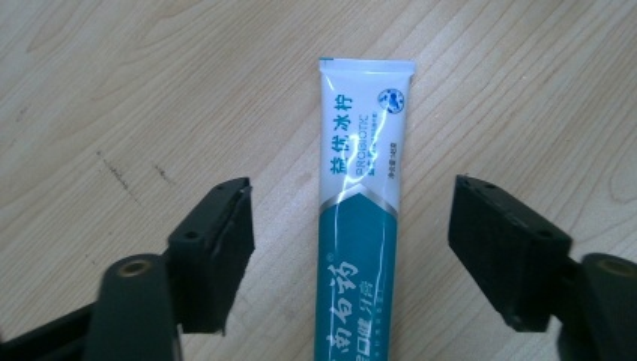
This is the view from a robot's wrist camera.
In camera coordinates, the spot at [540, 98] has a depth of 15.3 centimetres.
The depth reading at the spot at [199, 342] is 16.8 centimetres.
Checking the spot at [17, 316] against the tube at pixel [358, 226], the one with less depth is the tube at pixel [358, 226].
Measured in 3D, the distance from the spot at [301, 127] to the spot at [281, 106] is 1.6 centimetres.
